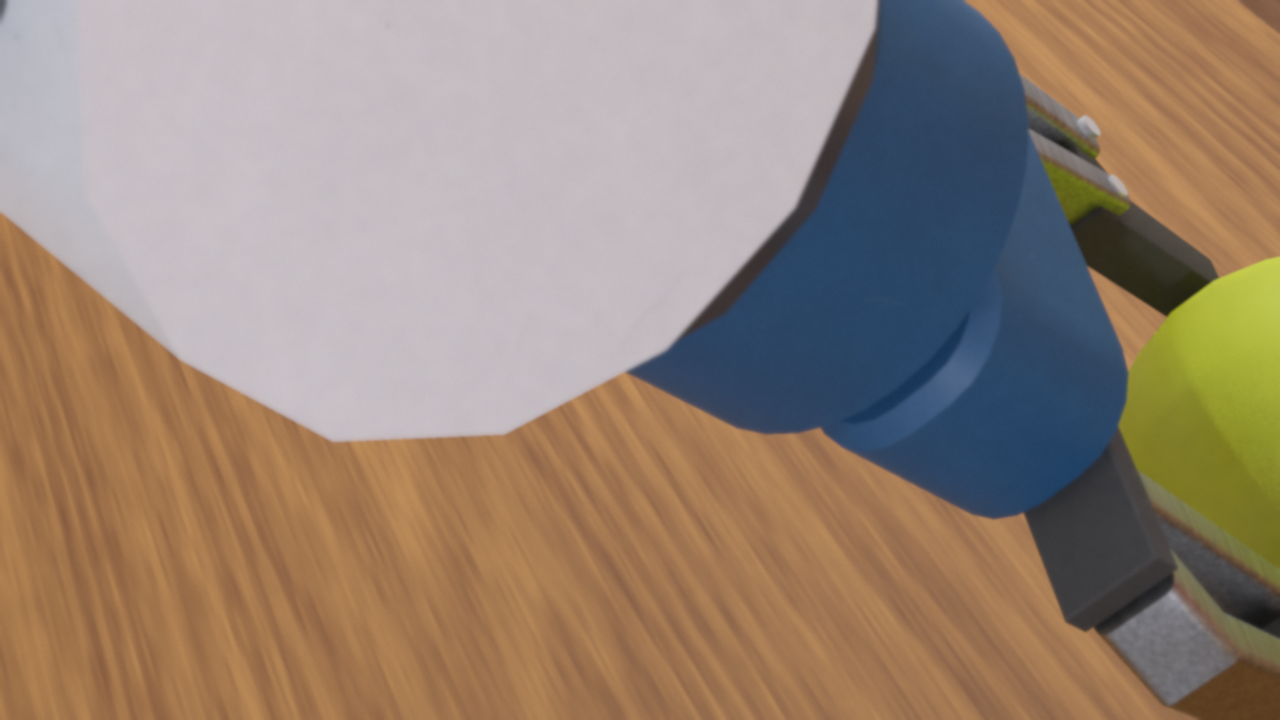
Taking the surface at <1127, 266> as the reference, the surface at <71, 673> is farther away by 6 inches.
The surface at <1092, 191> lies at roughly 19 inches from the camera.
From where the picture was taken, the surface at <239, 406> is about 29 inches away.
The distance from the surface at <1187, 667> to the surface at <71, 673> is 12 inches.
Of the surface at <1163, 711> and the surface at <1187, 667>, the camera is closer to the surface at <1187, 667>.
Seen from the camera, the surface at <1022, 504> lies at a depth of 16 inches.
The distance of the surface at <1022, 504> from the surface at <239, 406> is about 14 inches.
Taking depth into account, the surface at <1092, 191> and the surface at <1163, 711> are 6 inches apart.
